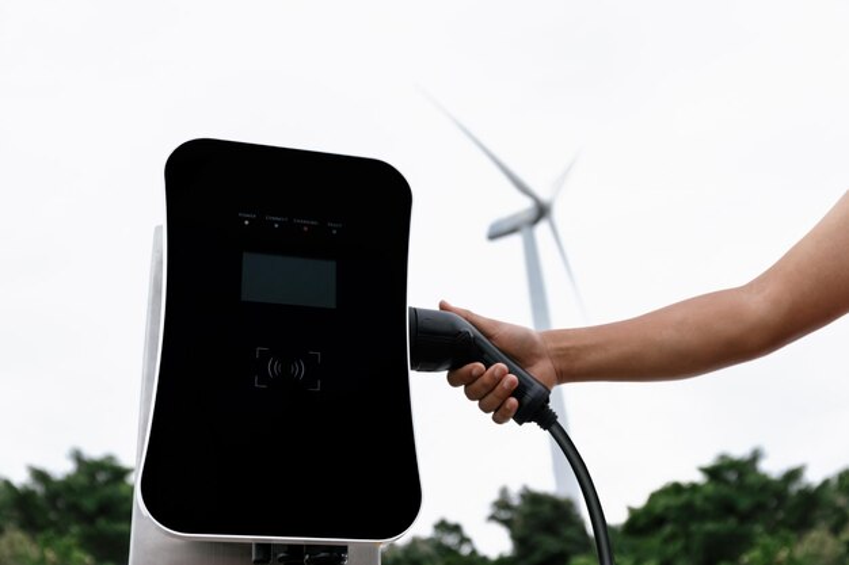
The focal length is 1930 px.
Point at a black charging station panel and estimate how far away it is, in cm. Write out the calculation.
Location: (284, 348)
Edges: (281, 148), (284, 535)
Size in the image = √((284 − 281)² + (535 − 148)²) = 387 px
Physical size ≈ 40.3 cm
Distance = focal length × physical size / size in the image = 1930 × 40.3 / 387 = 201.0 cm
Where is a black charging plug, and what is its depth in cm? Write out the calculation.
Location: (469, 347)
Edges: (408, 317), (556, 415)
Size in the image = √((556 − 408)² + (415 − 317)²) = 178 px
Physical size ≈ 20.2 cm
Distance = focal length × physical size / size in the image = 1930 × 20.2 / 178 = 219.0 cm
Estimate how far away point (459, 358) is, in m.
2.202
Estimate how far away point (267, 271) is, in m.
2.029
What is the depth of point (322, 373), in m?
2.010
